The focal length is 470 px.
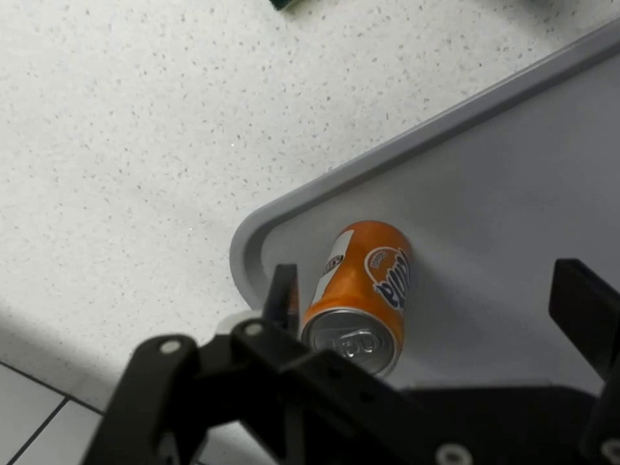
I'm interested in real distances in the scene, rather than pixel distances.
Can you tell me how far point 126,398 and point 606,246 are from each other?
1.017 ft

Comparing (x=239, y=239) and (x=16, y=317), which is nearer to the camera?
(x=239, y=239)

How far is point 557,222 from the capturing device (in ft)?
0.98

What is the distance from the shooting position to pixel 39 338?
1.559ft

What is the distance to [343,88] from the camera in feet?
0.97

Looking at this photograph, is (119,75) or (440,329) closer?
(119,75)

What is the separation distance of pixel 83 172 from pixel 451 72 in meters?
0.28

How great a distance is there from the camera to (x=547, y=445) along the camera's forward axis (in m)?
0.08

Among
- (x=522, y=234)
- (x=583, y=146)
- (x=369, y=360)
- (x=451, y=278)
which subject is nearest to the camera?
(x=369, y=360)

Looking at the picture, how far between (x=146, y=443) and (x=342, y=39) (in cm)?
25.8

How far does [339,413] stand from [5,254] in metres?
0.45

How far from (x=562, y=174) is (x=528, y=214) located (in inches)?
1.29

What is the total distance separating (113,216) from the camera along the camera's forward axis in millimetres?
386

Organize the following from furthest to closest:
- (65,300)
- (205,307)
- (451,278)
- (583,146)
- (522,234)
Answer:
1. (65,300)
2. (205,307)
3. (451,278)
4. (522,234)
5. (583,146)

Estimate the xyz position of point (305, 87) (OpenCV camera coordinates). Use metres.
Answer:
(-0.002, -0.093, 0.302)

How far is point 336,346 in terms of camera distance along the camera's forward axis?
256 millimetres

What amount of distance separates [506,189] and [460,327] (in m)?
0.12

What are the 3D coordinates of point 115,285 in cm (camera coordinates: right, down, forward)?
(-16.8, 4.6, 42.0)

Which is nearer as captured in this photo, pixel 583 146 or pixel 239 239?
pixel 583 146

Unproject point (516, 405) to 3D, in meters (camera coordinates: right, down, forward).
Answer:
(0.039, 0.032, 0.087)

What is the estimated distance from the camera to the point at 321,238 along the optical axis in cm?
34.7

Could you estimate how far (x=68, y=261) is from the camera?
0.42m

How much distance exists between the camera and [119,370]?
47.1cm
